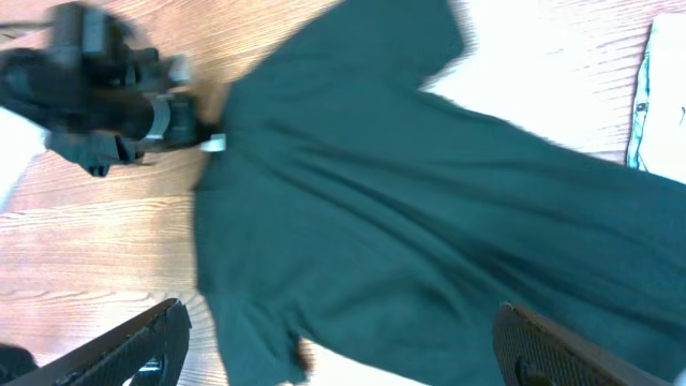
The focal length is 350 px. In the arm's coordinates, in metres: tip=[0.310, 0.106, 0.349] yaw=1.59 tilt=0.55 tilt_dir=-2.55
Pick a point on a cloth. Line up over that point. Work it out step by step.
Cloth: pixel (393, 214)
Where the gripper would land: (433, 227)
Gap right in the image: about -0.048 m
Gap up in the image: about 0.016 m
Image right, in the arm's axes = (cos(yaw), sin(yaw)) = (cos(1.59), sin(1.59)) = (-0.019, 1.000)
Image up, in the arm's axes = (-sin(yaw), cos(yaw)) = (-1.000, -0.019)
Move = gap right * image right + gap up * image up = -0.048 * (-0.019, 1.000) + 0.016 * (-1.000, -0.019) = (-0.015, -0.048) m
New position = tip + move = (0.310, 0.106) + (-0.015, -0.048) = (0.295, 0.058) m
Distance to move = sqrt((-0.015)^2 + (-0.048)^2) = 0.050 m
Lined up before the move (within 0.02 m)? 0.050 >= 0.02, so no
